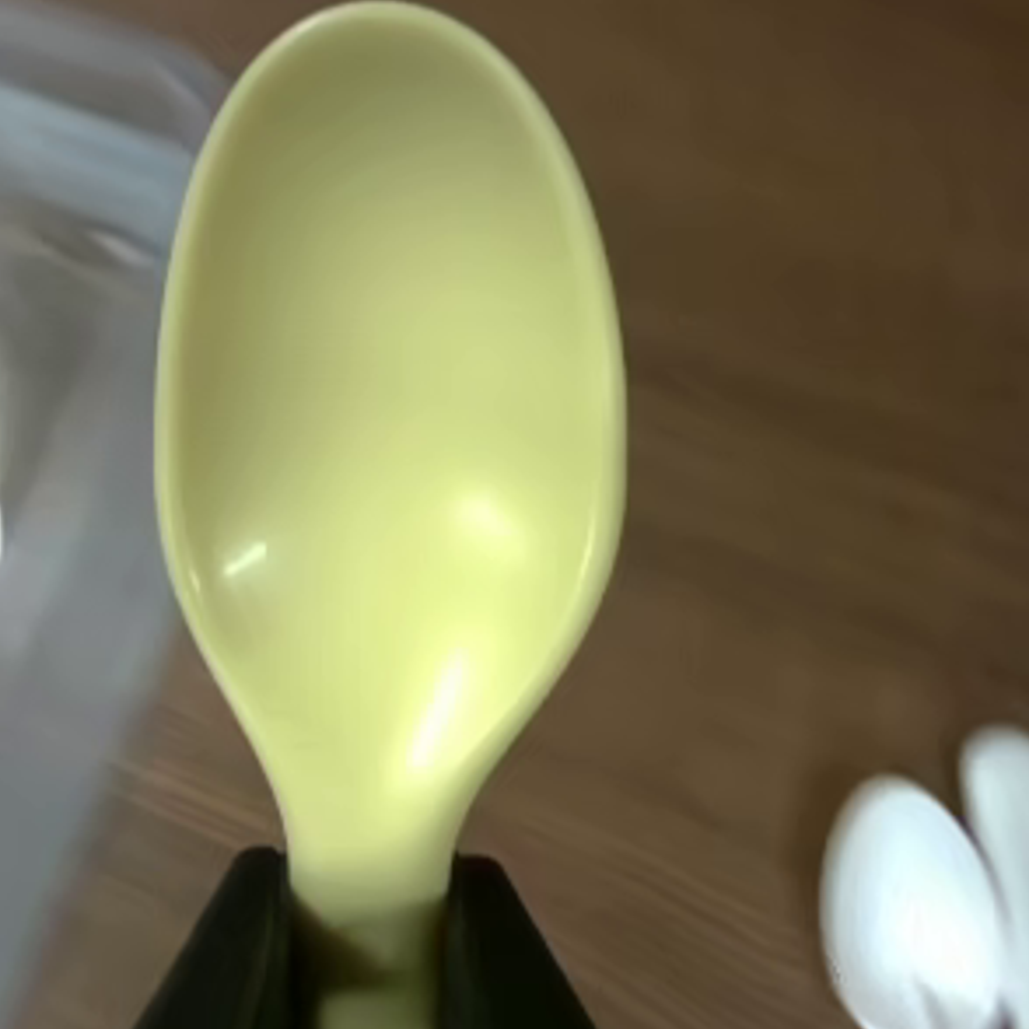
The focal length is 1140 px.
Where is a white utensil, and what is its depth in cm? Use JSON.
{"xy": [911, 911], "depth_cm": 25.1}
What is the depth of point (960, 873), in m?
0.252
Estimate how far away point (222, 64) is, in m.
0.340
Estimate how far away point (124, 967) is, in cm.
28.5
